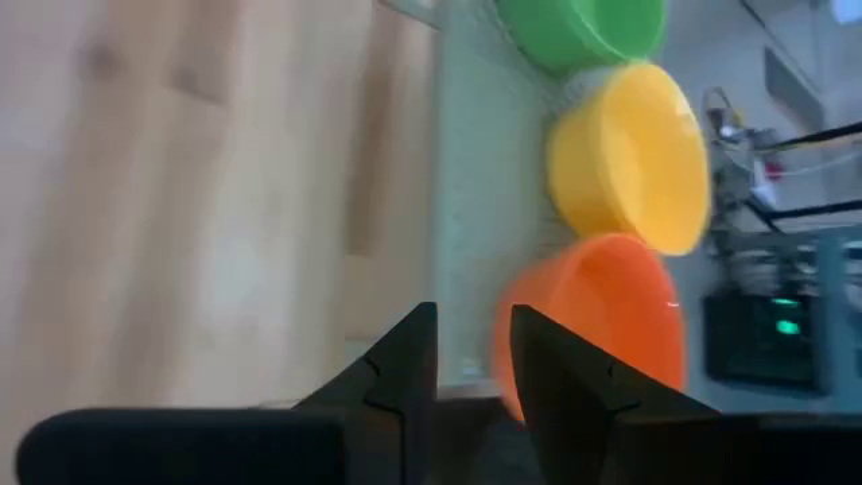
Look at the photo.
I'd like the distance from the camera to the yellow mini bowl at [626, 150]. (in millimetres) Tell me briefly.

Maybe 302 mm.

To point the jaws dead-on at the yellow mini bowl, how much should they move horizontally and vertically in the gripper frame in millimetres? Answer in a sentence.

122 mm to the right and 12 mm up should do it.

